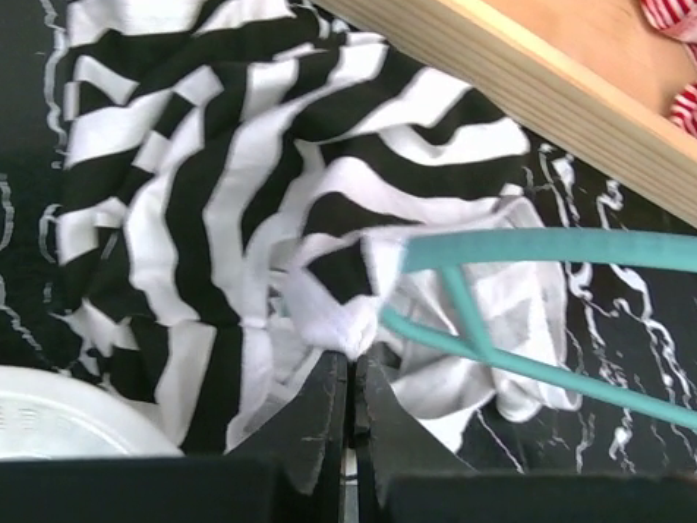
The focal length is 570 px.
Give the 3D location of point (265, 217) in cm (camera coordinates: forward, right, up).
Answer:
(25.0, -3.6, 1.9)

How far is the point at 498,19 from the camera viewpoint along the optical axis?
12.50 inches

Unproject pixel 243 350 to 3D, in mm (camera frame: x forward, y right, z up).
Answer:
(250, -46, -39)

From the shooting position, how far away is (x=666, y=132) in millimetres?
344

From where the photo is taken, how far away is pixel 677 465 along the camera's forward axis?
35.7 centimetres

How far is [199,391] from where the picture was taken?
0.824ft

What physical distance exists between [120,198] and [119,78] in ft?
0.194

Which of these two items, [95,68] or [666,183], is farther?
[666,183]

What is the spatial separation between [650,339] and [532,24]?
22.8 cm

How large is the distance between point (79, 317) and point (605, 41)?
0.391 meters

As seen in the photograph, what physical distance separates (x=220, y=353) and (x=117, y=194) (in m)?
0.088

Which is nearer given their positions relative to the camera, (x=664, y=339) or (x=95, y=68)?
(x=95, y=68)

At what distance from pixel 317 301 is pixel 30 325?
173 mm

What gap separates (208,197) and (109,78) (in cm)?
8.1

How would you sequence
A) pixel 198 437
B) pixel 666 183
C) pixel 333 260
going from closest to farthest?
pixel 333 260, pixel 198 437, pixel 666 183

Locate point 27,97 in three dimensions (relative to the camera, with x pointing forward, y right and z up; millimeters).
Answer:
(275, -152, 77)

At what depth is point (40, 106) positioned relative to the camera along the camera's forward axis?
0.905ft

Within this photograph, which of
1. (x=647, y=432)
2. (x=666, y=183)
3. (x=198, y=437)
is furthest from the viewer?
(x=666, y=183)

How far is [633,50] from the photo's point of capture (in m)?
0.422

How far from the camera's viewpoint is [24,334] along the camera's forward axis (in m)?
0.250

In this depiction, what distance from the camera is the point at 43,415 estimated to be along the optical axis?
0.603ft

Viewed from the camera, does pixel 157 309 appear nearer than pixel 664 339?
Yes

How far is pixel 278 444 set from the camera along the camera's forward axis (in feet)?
0.276
